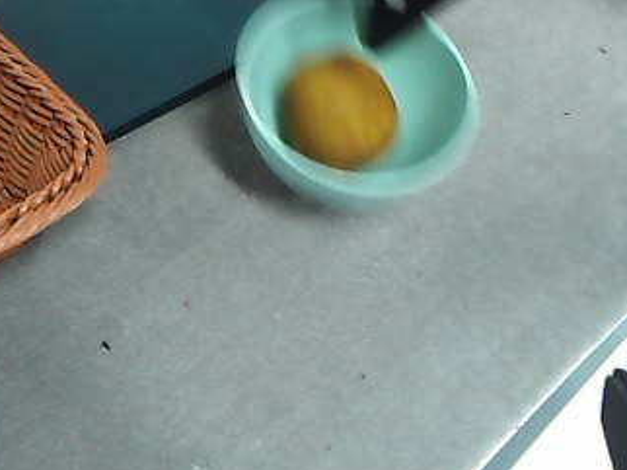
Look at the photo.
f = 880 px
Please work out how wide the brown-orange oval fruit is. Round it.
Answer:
I'd say 6 centimeters.
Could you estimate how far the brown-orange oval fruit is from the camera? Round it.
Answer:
It's about 46 centimeters away.
